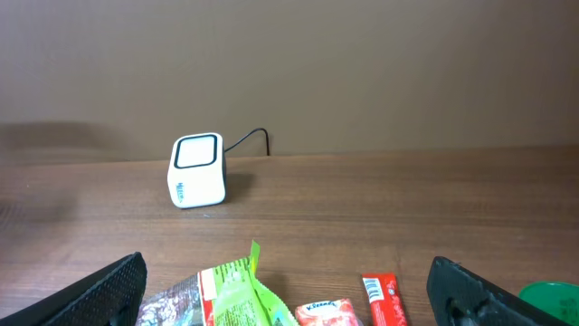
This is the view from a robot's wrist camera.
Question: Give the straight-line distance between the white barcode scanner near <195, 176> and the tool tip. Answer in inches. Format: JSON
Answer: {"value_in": 15.9}

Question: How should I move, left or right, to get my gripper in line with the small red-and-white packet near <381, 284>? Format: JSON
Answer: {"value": "right"}

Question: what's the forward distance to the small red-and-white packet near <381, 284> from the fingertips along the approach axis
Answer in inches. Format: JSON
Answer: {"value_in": 6.0}

